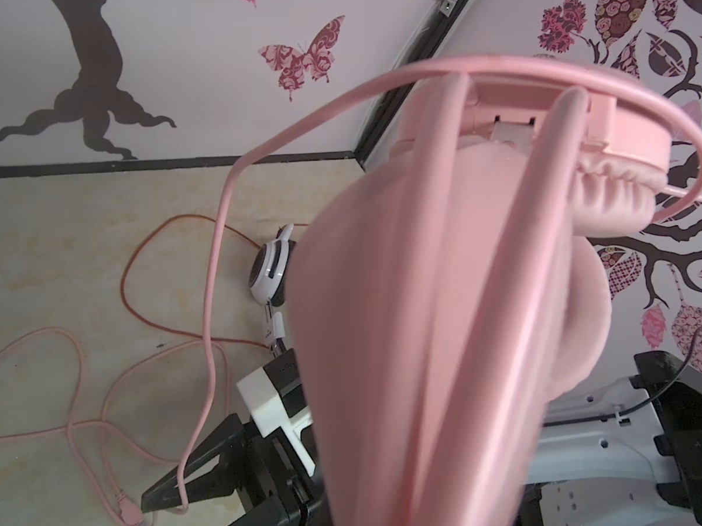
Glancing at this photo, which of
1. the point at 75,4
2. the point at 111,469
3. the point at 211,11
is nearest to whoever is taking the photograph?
the point at 111,469

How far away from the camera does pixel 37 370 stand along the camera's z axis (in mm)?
464

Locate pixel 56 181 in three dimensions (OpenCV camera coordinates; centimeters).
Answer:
(-42.9, -11.4, 59.0)

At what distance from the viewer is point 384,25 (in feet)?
2.544

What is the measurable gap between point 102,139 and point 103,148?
1.5 centimetres

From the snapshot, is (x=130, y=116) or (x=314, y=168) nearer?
(x=130, y=116)

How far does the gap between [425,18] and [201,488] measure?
2.866 feet

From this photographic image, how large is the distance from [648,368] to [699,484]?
0.078m

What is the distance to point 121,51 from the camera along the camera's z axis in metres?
0.557

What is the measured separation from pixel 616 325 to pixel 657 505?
0.426 m

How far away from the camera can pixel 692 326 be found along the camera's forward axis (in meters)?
0.621

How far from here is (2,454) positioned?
16.43 inches

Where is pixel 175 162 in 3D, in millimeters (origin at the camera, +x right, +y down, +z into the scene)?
(-323, -178, 734)

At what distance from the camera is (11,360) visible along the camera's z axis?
458 millimetres

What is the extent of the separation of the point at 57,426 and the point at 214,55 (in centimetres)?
52.2

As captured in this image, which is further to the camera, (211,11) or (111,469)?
(211,11)

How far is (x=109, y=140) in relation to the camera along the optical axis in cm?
65.1

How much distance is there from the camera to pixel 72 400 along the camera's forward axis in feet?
1.526

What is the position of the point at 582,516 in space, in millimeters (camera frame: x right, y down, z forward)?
(248, 250, 428)

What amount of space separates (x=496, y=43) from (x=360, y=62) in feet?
0.938

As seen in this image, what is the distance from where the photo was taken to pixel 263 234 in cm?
72.2

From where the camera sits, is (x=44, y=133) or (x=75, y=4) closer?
(x=75, y=4)

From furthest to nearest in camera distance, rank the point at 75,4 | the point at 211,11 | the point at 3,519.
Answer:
the point at 211,11, the point at 75,4, the point at 3,519
